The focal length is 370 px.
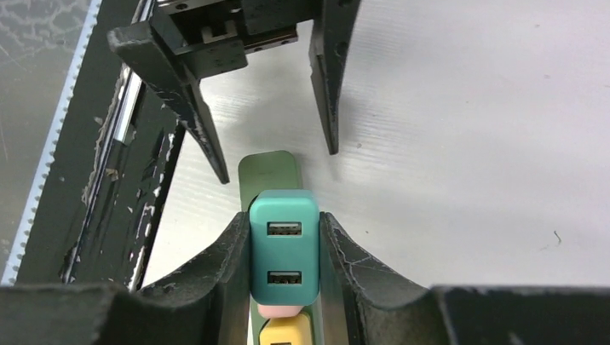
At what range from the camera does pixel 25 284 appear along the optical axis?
312 millimetres

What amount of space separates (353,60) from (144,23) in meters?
0.189

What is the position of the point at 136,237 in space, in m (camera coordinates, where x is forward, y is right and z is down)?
(0.312, -0.146, 0.056)

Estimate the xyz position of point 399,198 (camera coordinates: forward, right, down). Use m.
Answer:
(0.292, 0.074, 0.021)

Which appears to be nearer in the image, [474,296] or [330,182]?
[474,296]

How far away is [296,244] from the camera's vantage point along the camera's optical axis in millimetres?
132

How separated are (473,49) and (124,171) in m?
0.315

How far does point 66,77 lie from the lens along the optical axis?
345mm

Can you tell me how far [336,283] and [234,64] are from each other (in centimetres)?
20.3

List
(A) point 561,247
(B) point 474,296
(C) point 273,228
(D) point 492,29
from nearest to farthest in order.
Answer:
1. (B) point 474,296
2. (C) point 273,228
3. (A) point 561,247
4. (D) point 492,29

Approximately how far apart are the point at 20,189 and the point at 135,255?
13.5 cm

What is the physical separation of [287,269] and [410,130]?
202 mm

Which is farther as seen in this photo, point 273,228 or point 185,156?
point 185,156

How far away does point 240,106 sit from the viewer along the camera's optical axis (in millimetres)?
322

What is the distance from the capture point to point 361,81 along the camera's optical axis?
31.2 cm

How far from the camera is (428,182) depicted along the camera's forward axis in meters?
0.292

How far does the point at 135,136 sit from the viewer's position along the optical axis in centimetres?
32.8

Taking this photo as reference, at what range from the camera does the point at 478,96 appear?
298mm

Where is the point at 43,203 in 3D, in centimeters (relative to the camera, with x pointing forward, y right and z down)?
(32.5, -23.9, 2.8)

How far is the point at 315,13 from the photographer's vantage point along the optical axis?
20.4cm

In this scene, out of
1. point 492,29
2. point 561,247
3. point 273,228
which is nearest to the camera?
point 273,228

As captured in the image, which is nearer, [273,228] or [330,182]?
[273,228]

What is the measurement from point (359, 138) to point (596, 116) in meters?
0.177
